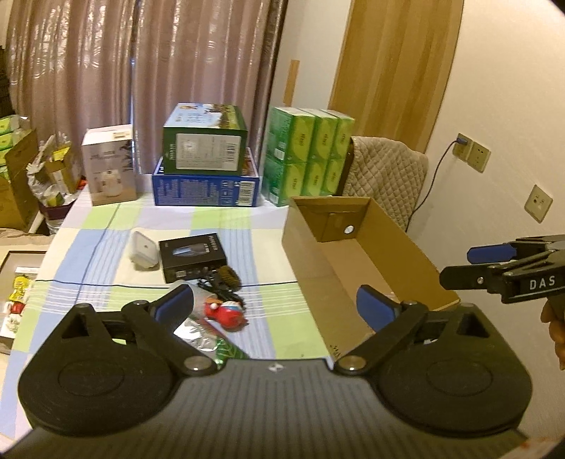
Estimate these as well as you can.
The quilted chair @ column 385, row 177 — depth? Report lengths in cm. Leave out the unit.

92.6

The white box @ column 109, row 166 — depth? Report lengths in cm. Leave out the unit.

55.6

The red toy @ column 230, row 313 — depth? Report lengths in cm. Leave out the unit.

39.6

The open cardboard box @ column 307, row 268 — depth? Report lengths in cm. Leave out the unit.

47.3

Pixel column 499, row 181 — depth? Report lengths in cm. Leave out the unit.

64.1

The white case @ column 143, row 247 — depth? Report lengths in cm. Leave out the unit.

46.5

